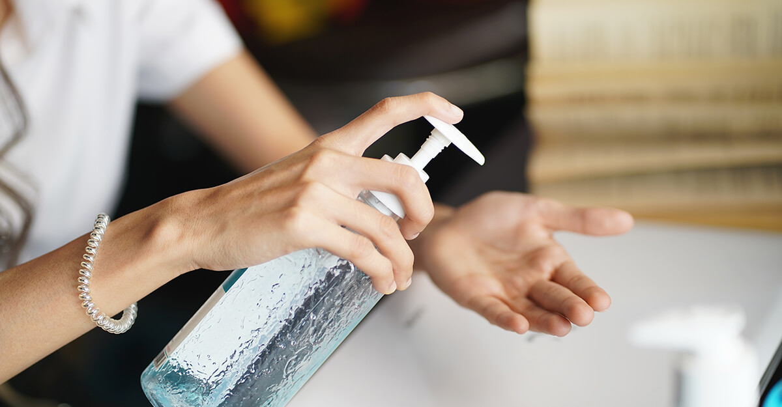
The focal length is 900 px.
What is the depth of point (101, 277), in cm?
44.9
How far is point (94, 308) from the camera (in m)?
0.46
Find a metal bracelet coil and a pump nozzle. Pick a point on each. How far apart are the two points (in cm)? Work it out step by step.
Metal bracelet coil: at (86, 284), depth ≈ 45.1 cm
Pump nozzle: at (426, 156), depth ≈ 45.0 cm
Gap in the image plane ≈ 18.2 cm
Depth gap = 45.1 − 45.0 = 0.1 cm
Straight-line distance = √(gap in the image plane² + depth gap²) = √(18.2² + 0.1²) = 18.2 cm
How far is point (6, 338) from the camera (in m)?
0.48
